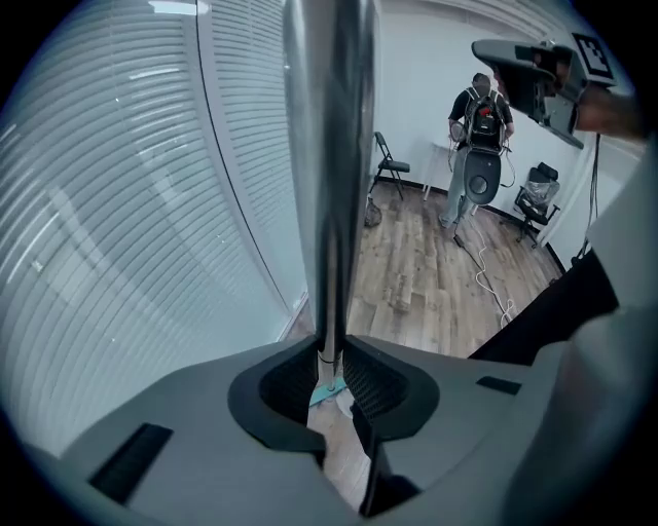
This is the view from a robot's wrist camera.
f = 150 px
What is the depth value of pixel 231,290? About 38.0 cm.
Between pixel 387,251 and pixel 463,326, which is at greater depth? Pixel 387,251.
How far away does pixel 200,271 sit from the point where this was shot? About 28.2 cm.
